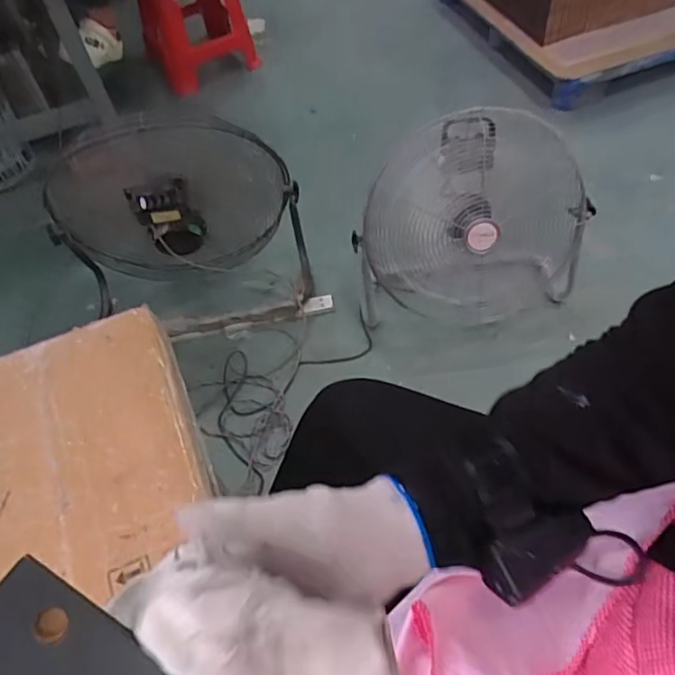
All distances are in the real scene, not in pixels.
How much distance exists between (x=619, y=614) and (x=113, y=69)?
248.7 centimetres

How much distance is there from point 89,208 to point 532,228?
98.7cm

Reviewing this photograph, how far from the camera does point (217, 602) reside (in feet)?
0.857

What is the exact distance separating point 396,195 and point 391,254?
16.2cm

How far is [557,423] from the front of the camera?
0.360m

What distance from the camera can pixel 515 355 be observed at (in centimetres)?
148.1

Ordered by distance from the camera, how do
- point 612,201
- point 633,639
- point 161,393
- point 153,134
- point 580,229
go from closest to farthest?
point 633,639 → point 161,393 → point 153,134 → point 580,229 → point 612,201

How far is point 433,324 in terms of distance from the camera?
57.51 inches

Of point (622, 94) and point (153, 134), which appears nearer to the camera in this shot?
point (153, 134)

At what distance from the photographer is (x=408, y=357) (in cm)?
145.5

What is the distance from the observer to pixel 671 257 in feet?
4.985

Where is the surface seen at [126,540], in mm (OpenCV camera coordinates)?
(-170, 164, 459)

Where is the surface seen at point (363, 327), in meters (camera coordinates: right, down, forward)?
(0.066, -0.027, 1.465)

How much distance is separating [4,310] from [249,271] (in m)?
0.754

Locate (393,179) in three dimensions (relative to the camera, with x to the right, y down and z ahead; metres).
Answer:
(0.120, -0.337, 1.213)

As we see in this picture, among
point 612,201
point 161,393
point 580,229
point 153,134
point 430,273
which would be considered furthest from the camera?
point 612,201

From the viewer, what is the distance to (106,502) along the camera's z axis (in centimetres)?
47.8

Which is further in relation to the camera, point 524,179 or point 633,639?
point 524,179

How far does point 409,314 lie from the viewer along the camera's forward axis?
4.771 ft

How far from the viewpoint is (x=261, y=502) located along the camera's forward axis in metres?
0.316

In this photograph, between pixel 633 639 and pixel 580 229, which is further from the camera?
pixel 580 229

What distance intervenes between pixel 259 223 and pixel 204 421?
1.771 ft

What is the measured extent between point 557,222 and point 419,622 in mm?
1038
